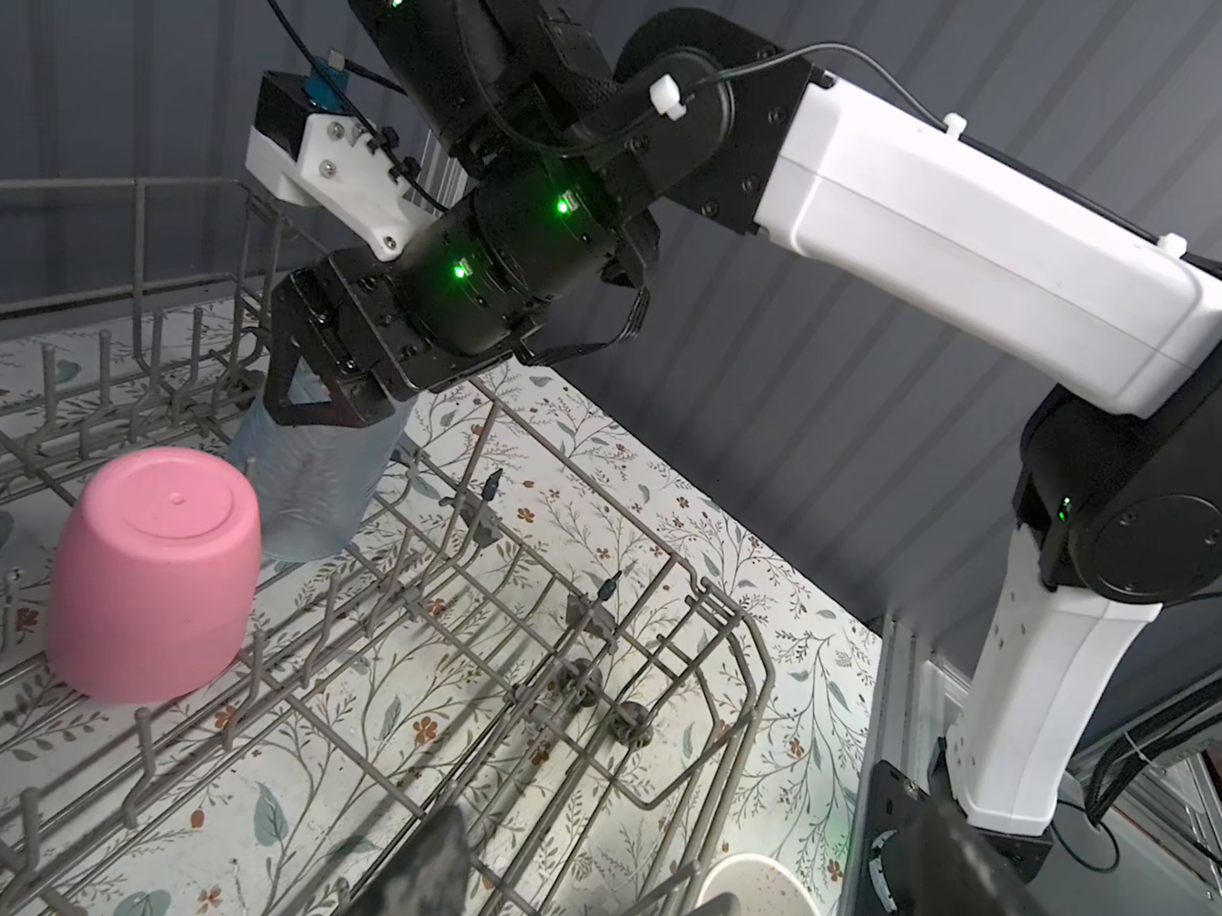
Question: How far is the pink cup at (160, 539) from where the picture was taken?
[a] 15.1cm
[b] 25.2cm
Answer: b

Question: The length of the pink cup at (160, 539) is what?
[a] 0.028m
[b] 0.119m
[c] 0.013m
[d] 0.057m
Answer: b

